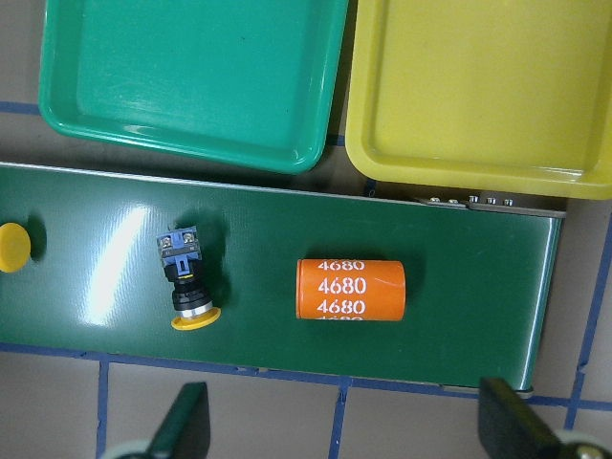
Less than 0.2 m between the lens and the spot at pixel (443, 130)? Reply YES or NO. NO
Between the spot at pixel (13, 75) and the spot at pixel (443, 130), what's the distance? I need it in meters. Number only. 0.398
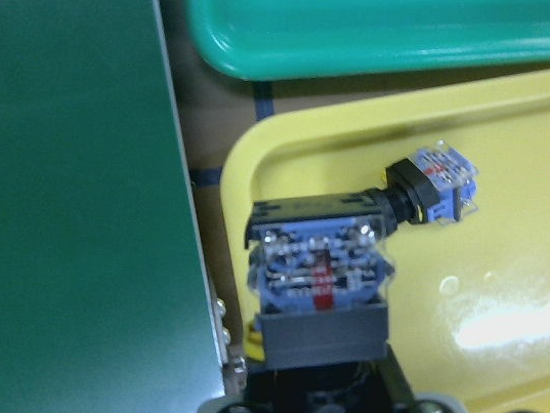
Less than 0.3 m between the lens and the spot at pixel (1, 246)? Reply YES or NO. YES
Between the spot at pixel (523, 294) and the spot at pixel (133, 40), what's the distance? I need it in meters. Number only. 0.292
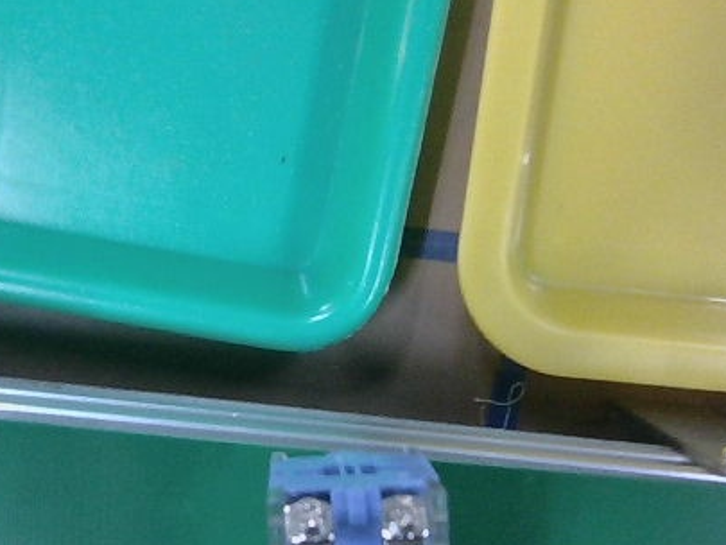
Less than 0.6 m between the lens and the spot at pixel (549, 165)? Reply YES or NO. YES
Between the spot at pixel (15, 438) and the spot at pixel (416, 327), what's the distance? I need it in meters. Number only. 0.131
